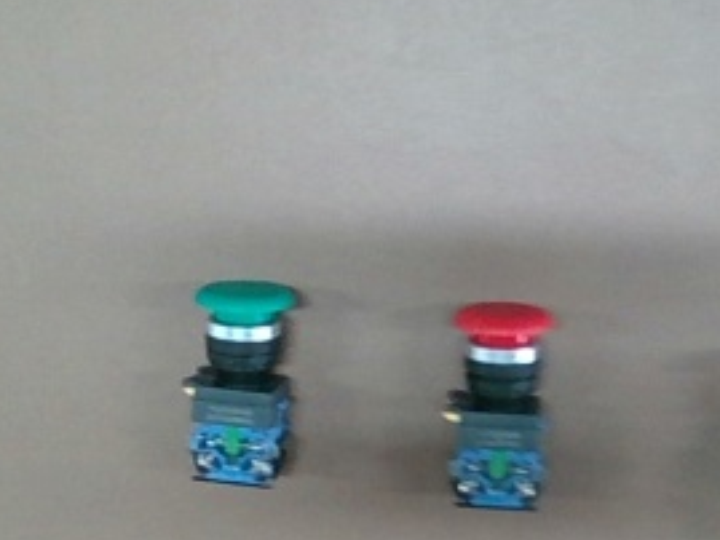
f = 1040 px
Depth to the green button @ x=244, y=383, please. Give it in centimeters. The depth is 42 cm.
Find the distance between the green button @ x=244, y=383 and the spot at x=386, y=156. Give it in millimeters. I'd say 107 mm.
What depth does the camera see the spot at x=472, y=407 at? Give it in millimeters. 404 mm.
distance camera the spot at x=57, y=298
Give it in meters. Looks like 0.45 m.
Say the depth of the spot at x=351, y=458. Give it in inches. Its depth is about 17 in.
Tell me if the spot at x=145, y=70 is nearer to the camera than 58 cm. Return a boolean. True
